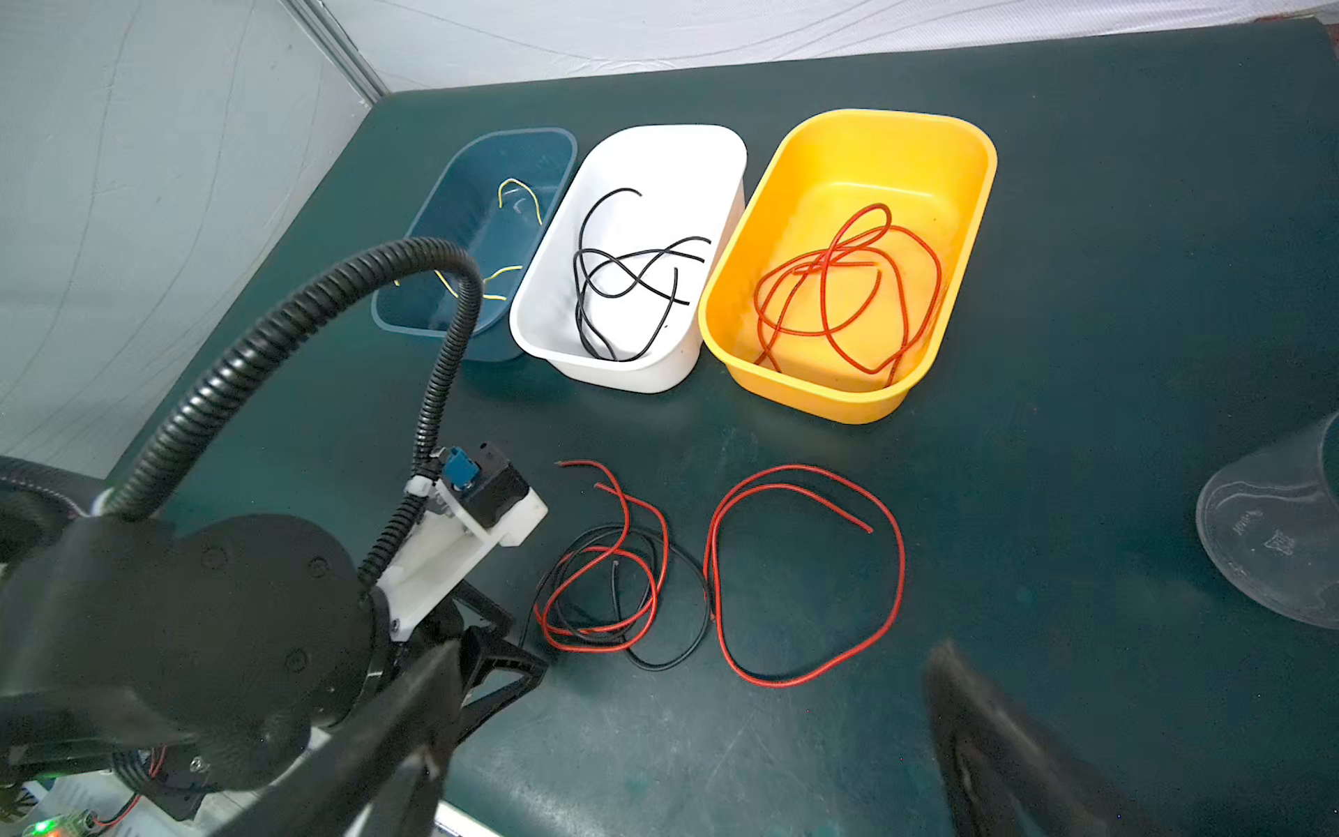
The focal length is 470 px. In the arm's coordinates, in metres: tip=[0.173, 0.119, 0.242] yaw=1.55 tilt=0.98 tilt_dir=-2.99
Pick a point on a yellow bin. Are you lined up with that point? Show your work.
Yellow bin: pixel (869, 145)
Going straight down, the gripper lands at: (783, 668)
Error right in the picture ≈ 0.114 m
Error up in the picture ≈ 0.373 m
Picture right, in the arm's axes = (cos(yaw), sin(yaw)) = (cos(1.55), sin(1.55)) = (0.021, 1.000)
Picture up, in the arm's axes = (-sin(yaw), cos(yaw)) = (-1.000, 0.021)
Move = error right × picture right + error up × picture up = 0.114 × (0.021, 1.000) + 0.373 × (-1.000, 0.021) = (-0.371, 0.122) m
New position = tip + move = (0.173, 0.119) + (-0.371, 0.122) = (-0.198, 0.241) m
Distance to move = √((-0.371)² + 0.122²) = 0.391 m
Lined up (within 0.02 m)? 0.391 ≥ 0.02, so no
